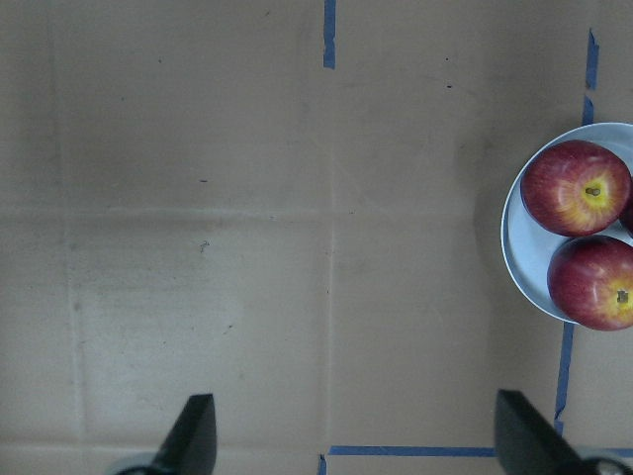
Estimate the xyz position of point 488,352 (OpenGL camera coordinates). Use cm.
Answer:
(16.4, -11.1, -44.4)

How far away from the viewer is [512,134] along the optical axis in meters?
0.42

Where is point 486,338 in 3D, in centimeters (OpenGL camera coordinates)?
(16.1, -9.7, -44.2)

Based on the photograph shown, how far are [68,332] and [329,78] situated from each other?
1.139 feet

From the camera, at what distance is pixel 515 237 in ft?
1.38

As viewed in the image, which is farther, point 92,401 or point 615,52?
point 92,401

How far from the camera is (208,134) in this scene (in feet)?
1.38

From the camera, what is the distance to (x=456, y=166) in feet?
1.38

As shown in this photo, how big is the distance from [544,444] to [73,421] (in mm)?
477

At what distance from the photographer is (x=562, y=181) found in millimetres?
357

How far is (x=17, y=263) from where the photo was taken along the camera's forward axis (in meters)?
0.44

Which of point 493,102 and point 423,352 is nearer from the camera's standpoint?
point 493,102

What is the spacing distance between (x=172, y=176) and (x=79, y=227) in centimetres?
10.2

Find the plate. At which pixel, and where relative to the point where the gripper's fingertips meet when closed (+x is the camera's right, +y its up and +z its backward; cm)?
(519, 267), offset (17.3, 3.0, -26.4)

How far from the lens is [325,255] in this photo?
43.4cm

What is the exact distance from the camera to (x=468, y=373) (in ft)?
1.47

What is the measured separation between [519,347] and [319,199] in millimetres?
240
